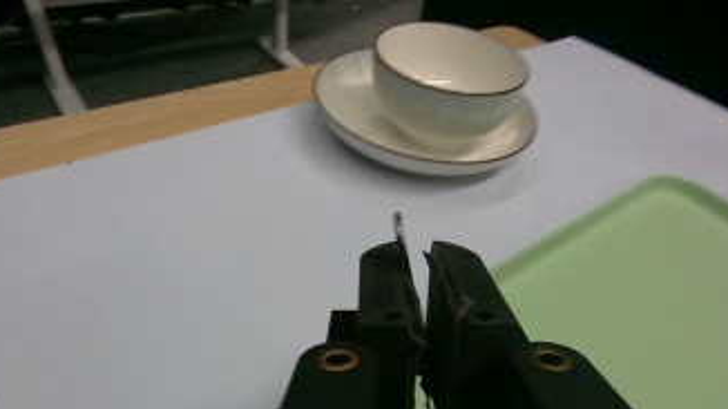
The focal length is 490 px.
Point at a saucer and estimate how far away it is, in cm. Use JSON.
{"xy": [345, 94], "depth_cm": 41.4}
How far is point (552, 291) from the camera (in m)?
0.299
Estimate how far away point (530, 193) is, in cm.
37.4
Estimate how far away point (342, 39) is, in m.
2.033
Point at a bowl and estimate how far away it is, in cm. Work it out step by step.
Position in the image: (452, 77)
Edge pixels: (374, 86), (523, 86)
Size in the image = 523 - 374 = 149 px
Actual size ~ 11.0 cm
Depth = focal length * actual size / size in the image = 490 * 11.0 / 149 = 36.2 cm
